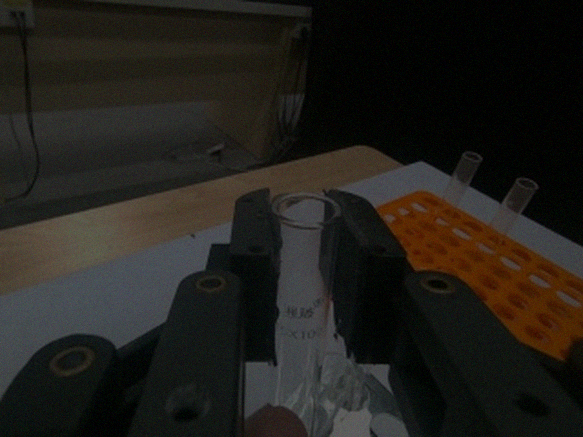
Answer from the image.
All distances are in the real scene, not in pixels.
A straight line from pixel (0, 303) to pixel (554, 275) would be 42.7 centimeters long.
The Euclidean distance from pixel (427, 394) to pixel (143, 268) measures 27.7 centimeters.
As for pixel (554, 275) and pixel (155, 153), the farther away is pixel (155, 153).
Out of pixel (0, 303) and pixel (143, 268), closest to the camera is pixel (0, 303).
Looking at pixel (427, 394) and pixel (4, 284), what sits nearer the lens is pixel (427, 394).
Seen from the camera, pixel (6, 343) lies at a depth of 23.3 centimeters.
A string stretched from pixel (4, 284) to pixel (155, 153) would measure 162.1 centimeters.
